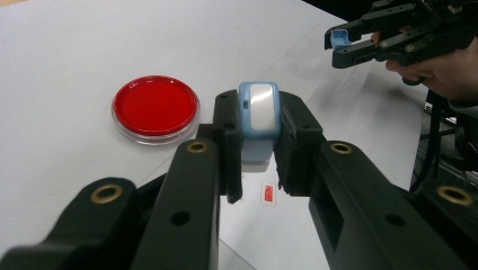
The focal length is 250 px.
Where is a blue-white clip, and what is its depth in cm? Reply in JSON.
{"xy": [259, 104], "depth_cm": 10.1}
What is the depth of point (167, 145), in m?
0.22
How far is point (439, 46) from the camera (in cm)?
22.7
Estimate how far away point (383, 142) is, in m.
0.28
